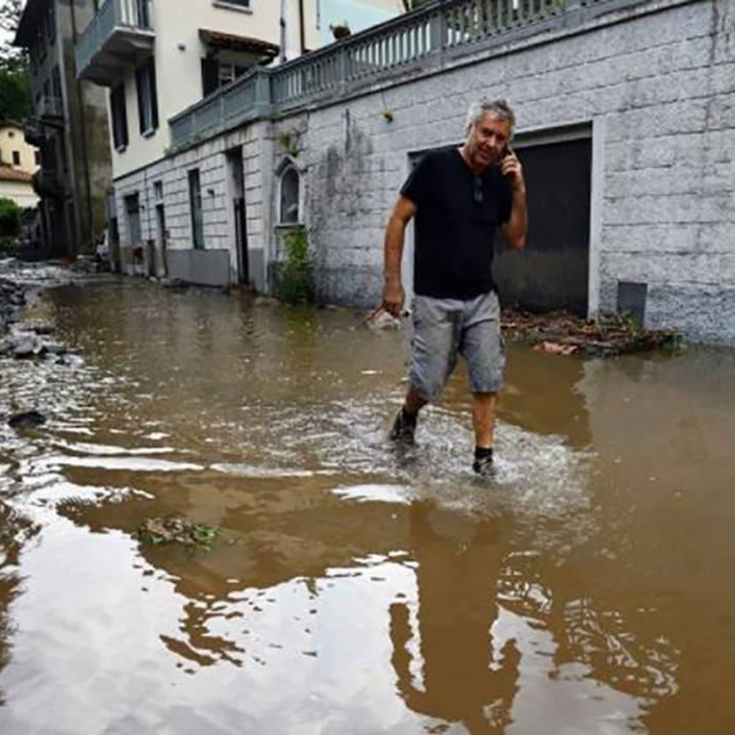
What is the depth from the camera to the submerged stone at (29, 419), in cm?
428.1
